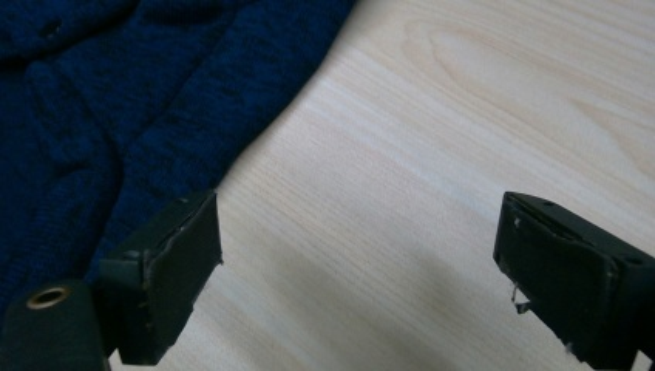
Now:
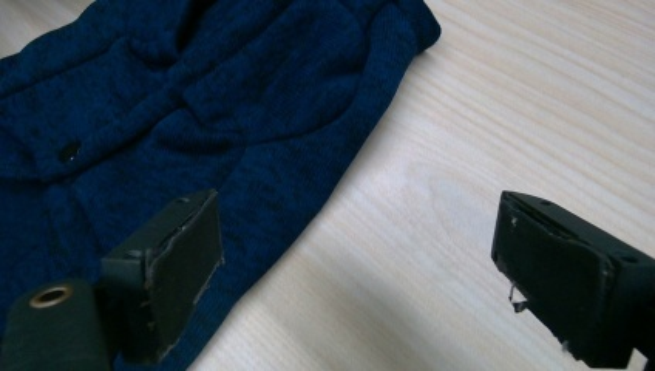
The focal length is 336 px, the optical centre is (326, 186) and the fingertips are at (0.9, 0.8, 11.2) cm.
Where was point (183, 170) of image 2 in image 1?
[172, 40]
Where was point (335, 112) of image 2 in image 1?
out of view
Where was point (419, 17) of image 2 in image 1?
out of view
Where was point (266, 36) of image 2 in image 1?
out of view
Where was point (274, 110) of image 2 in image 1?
out of view
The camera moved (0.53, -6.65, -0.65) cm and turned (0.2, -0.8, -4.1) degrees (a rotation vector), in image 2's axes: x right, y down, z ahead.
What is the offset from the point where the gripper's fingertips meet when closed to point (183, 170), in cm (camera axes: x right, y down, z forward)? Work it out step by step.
Match in image 1: (172, 40)
Lens distortion: small
Corrected for the turn = (172, 40) rotated by (-0.2, 0.8, 4.1) degrees = (189, 32)
Shift in y = 32 − 170 = -138 px
Pixels from centre = 32 − 186 = -154 px
Depth = (focal length × move down − pixels from centre × move ahead) / shift = (336 × (-6.65) − (-154) × (-0.65)) / (-138) = (-2234.4 − 100.1) / (-138) = -2334.5 / (-138) = 16.9 cm
Right of the camera = (x − centre x) × depth / focal length = (183 − 326) × 16.9 / 336 = -7.2 cm
Down from the camera = (y − centre y) × depth / focal length = (170 − 186) × 16.9 / 336 = -0.8 cm
From the fingertips = (right, down, depth) − fingertips = (-7.2, -0.8, 16.9) − (0.9, 0.8, 11.2) = (-8.1, -1.6, 5.7) cm
Between the fingers? no
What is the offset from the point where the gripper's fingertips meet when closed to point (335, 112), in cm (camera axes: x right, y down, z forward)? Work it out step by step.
Match in image 1: out of view, so can't triangulate
Estimated depth ≈ 16.2 cm
Right of the camera = (x − centre x) × depth / focal length = (335 − 326) × 16.2 / 336 = 0.4 cm
Down from the camera = (y − centre y) × depth / focal length = (112 − 186) × 16.2 / 336 = -3.6 cm
From the fingertips = (right, down, depth) − fingertips = (0.4, -3.6, 16.2) − (0.9, 0.8, 11.2) = (-0.5, -4.4, 5.0) cm
Between the fingers? no
